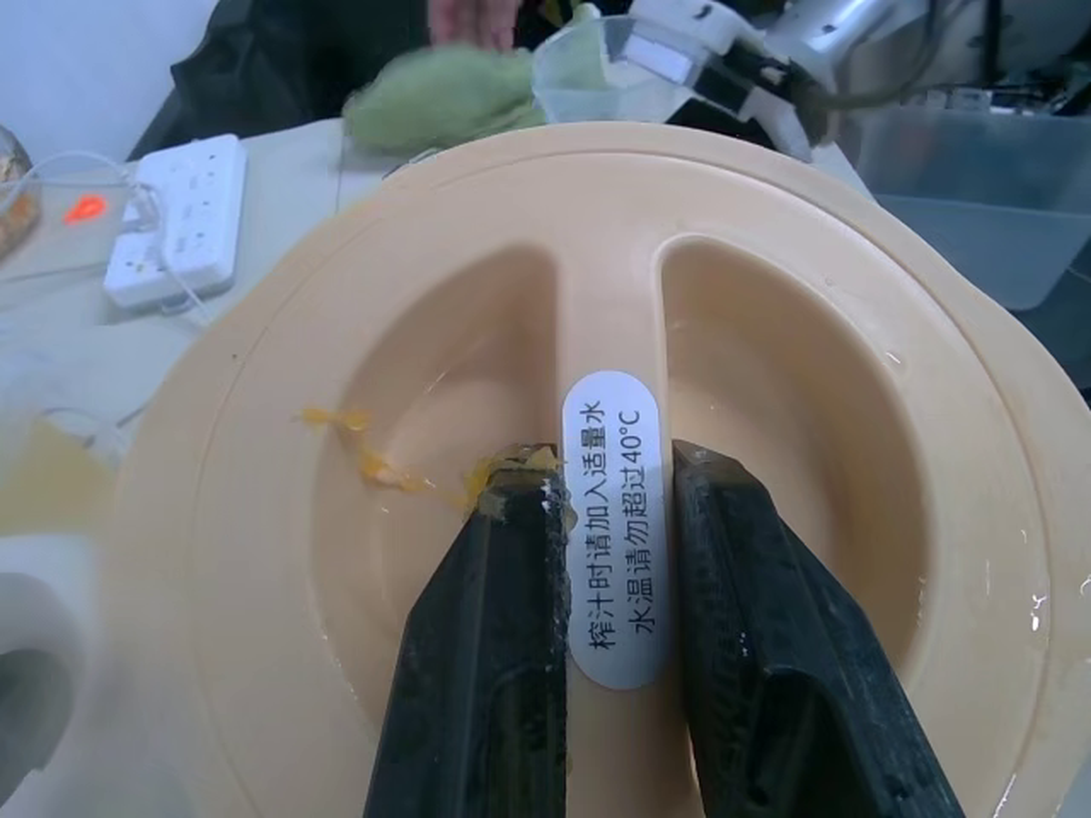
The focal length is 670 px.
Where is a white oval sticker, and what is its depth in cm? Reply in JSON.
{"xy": [609, 513], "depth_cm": 8.7}
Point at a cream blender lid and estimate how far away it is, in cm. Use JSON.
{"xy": [258, 564], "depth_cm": 9.5}
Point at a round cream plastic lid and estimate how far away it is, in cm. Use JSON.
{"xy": [326, 513], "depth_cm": 10.0}
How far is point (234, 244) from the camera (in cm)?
50.0
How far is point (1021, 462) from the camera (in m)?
0.098
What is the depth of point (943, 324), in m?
0.107
